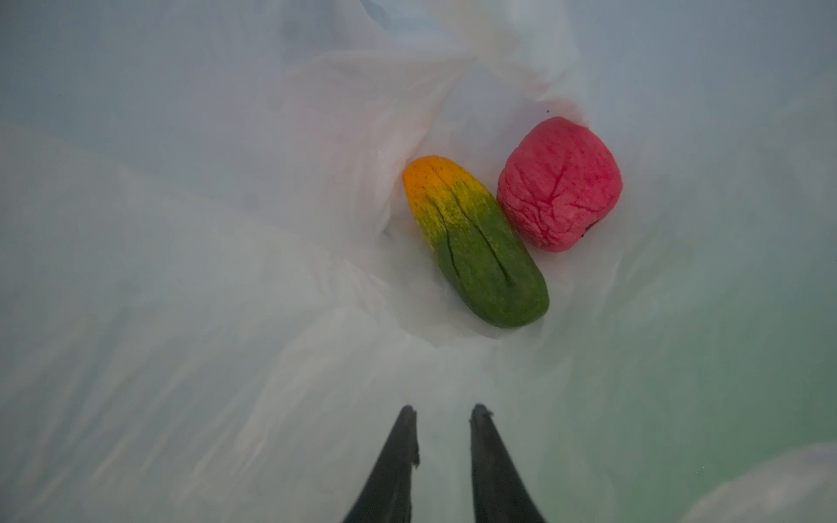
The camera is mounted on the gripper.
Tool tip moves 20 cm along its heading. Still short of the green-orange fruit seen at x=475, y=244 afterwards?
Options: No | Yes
No
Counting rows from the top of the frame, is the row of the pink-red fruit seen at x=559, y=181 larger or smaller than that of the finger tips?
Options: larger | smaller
smaller
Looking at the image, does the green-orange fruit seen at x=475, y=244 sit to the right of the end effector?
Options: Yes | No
Yes
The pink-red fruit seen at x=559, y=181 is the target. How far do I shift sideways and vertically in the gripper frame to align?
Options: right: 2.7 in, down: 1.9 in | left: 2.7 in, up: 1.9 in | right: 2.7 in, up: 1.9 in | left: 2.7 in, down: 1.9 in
right: 2.7 in, up: 1.9 in
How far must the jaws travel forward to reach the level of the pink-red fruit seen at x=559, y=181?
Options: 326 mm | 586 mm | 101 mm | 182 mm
101 mm
